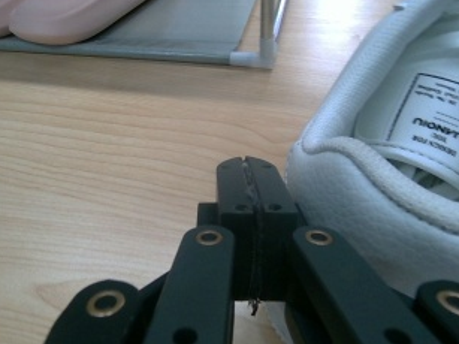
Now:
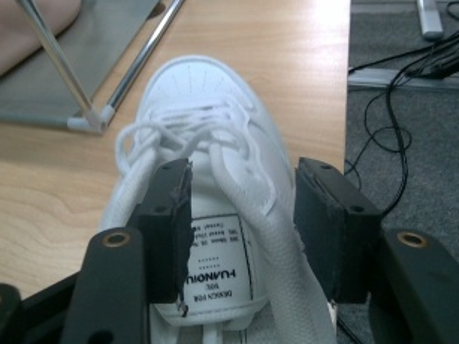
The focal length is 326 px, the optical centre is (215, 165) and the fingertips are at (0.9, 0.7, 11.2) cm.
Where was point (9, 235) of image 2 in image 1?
[202, 165]
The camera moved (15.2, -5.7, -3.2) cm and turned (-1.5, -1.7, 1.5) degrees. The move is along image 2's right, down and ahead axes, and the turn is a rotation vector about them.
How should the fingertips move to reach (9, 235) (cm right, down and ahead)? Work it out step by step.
Same point in image 1: (202, 165)
Lens distortion: small
With the camera's turn undone = (202, 165) rotated by (1.5, 1.7, -1.5) degrees = (212, 157)
Shift in x = 212 - 9 = 203 px
Pixels from centre = 212 - 215 = -3 px
Depth = (focal length * move right - pixels from centre * move ahead) / shift = (326 * 15.2 - (-3) * (-3.2)) / 203 = (4955.2 - 9.6) / 203 = 4945.6 / 203 = 24.4 cm
Right of the camera: about -15.6 cm
Down from the camera: about 5.3 cm
Offset = (right, down, depth) - fingertips = (-15.6, 5.3, 24.4) - (0.9, 0.7, 11.2) = (-16.5, 4.6, 13.2) cm
Would closing now pinch that exact spot? no
